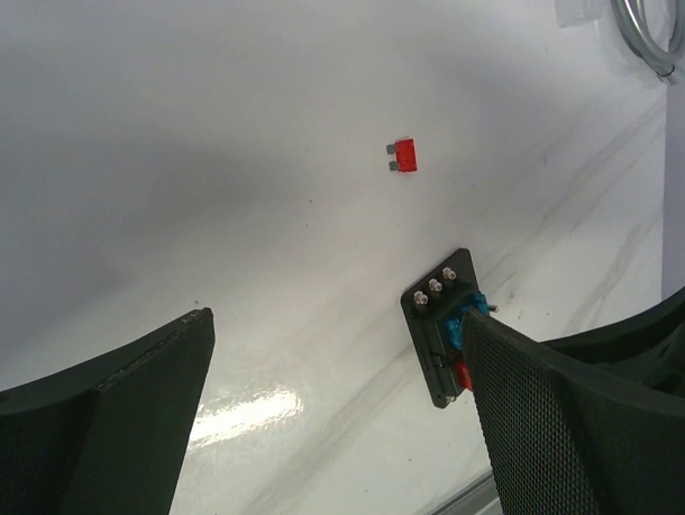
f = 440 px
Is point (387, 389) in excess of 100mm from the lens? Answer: yes
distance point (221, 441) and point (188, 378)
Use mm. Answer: ~75mm
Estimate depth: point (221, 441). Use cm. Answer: It's roughly 19.0cm from the lens.
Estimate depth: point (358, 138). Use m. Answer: Point (358, 138) sits about 0.235m away.
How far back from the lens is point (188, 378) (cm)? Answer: It's about 13.0cm away.
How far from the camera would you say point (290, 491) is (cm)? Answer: The depth is 21.5cm.
